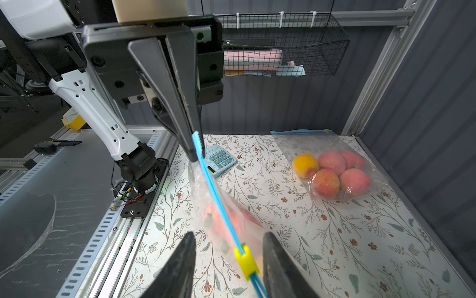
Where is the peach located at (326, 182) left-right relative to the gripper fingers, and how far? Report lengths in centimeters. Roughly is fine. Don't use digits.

Right: twenty-six centimetres.

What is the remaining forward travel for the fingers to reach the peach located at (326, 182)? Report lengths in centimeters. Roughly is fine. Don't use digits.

Thirty centimetres.

